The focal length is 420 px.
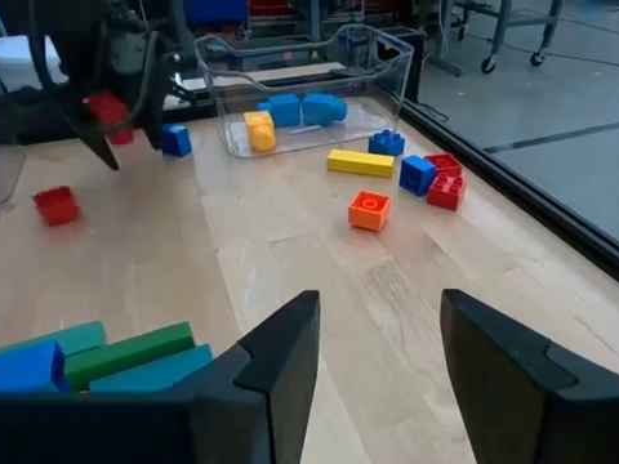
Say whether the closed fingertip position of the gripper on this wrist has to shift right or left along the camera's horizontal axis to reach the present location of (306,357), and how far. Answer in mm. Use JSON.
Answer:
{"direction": "left", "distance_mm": 19}

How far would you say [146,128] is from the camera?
471 millimetres

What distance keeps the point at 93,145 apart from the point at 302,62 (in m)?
0.488

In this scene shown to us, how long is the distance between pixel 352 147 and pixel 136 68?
265 mm

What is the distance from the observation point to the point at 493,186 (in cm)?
44.6

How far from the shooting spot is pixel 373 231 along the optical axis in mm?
392

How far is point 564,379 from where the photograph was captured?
58 mm

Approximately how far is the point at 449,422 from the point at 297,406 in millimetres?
202

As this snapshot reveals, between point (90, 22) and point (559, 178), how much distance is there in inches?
90.54

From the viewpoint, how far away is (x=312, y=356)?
0.093 metres

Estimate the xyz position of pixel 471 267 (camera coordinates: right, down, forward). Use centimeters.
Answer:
(13.9, 3.0, 34.8)

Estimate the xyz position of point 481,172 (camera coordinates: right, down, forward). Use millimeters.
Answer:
(196, -68, 462)

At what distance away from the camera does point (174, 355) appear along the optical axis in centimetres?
27.4

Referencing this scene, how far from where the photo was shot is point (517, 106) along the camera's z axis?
2.863 meters

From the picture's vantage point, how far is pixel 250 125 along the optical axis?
1.651 feet

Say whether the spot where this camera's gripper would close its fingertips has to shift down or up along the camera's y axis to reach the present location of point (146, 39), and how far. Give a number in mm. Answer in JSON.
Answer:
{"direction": "up", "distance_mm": 187}

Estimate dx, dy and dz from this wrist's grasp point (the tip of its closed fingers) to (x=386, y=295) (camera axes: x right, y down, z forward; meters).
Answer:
(0.042, 0.031, 0.219)

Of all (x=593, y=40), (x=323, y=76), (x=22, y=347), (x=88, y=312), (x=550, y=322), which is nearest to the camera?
(x=22, y=347)

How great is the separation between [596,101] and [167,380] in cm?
360.5

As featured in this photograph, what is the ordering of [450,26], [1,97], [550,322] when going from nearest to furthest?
[550,322] < [1,97] < [450,26]

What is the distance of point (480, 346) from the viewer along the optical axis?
78 millimetres

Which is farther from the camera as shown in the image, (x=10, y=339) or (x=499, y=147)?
(x=499, y=147)

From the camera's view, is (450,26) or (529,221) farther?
(450,26)

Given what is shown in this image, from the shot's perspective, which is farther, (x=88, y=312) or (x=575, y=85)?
(x=575, y=85)

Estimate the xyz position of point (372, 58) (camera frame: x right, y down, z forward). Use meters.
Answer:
(0.095, -0.262, 0.625)

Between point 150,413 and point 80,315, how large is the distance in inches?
12.95

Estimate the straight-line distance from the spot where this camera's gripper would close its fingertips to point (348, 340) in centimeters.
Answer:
19.4
